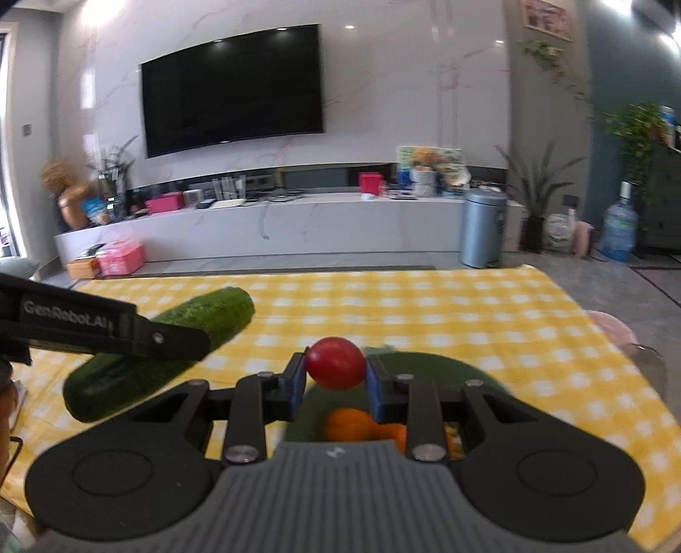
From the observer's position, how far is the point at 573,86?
1447 mm

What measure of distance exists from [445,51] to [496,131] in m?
0.610

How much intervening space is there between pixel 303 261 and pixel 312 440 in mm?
1572

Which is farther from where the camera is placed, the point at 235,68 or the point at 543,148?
the point at 543,148

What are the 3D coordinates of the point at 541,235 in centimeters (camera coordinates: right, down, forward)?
(133.5, -34.0, 174.5)

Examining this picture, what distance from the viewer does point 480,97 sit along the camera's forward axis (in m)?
1.596

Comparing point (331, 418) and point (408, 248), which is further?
point (408, 248)

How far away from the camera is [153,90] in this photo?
1521 mm

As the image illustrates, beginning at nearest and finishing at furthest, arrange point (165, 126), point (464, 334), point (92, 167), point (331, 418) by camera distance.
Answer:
point (331, 418) < point (464, 334) < point (165, 126) < point (92, 167)

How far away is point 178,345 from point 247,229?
1.744m

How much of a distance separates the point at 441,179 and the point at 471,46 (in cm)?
95.4

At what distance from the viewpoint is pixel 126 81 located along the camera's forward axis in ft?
5.019

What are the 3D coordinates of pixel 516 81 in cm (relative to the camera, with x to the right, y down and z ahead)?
(118.6, -135.3, 151.6)

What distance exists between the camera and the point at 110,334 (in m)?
0.094

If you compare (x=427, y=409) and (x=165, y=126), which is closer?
(x=427, y=409)

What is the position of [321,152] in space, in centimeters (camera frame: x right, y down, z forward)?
(-9.3, -82.3, 182.0)

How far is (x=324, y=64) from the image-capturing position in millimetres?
1559

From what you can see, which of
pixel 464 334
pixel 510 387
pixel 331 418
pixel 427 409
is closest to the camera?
pixel 427 409

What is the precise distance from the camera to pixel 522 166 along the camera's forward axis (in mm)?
1776

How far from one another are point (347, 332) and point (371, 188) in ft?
4.932

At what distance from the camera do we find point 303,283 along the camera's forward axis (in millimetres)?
601

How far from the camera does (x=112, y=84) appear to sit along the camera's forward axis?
1.523 meters

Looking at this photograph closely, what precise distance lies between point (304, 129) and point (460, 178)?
0.971 meters
